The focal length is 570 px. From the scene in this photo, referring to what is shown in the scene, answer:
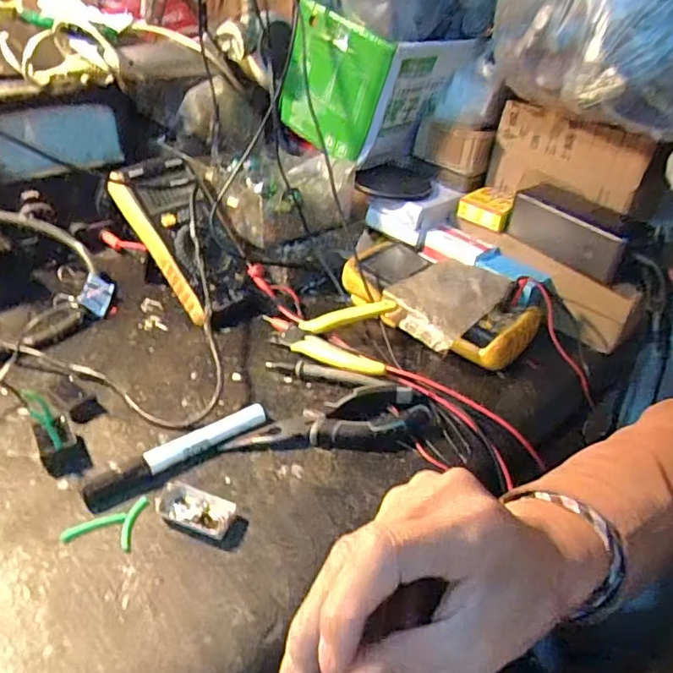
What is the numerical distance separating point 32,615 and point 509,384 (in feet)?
1.313

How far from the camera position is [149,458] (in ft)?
1.298

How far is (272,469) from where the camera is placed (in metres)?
0.413

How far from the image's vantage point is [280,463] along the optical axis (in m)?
0.418

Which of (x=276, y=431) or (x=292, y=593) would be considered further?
(x=276, y=431)

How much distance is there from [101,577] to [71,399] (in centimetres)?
15.1

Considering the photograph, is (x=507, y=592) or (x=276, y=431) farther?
(x=276, y=431)

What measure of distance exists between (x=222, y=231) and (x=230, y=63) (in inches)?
7.70

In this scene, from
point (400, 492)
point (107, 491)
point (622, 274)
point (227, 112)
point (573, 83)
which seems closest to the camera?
point (400, 492)

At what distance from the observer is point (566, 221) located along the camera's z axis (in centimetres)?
53.7

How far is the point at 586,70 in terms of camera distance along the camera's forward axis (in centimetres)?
42.4

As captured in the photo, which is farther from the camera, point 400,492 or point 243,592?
point 243,592

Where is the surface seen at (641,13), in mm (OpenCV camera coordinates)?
(210, -223, 392)

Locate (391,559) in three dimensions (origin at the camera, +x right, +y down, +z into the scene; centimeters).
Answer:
(2.0, 8.0, 20.5)

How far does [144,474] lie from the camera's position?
0.391m

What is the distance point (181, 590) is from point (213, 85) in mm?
521

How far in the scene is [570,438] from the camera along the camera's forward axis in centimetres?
54.3

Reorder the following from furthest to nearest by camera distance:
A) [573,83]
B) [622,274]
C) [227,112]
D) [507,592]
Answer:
[227,112]
[622,274]
[573,83]
[507,592]

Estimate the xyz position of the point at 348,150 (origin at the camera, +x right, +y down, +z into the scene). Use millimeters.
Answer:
(14, -208, 635)

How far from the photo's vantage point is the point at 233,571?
0.343 metres

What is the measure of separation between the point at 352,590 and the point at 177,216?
0.439m

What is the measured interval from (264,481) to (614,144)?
0.446m

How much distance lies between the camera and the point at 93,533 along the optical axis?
35.7 centimetres
